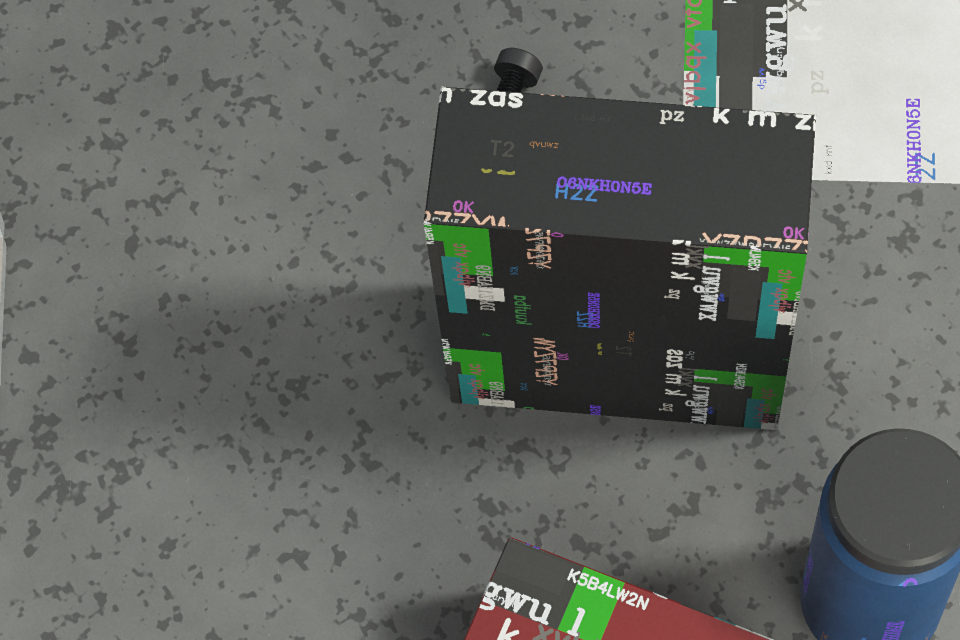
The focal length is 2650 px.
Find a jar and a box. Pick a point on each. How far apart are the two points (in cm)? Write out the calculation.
Jar: at (885, 540), depth ≈ 106.1 cm
Box: at (618, 254), depth ≈ 107.2 cm
Gap across the image ≈ 15.7 cm
Depth gap = 107.2 − 106.1 = 1.1 cm
Straight-line distance = √(gap across the image² + depth gap²) = √(15.7² + 1.1²) = 15.7 cm
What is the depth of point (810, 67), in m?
1.311
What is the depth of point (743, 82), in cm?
130.9
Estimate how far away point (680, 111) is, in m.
1.077
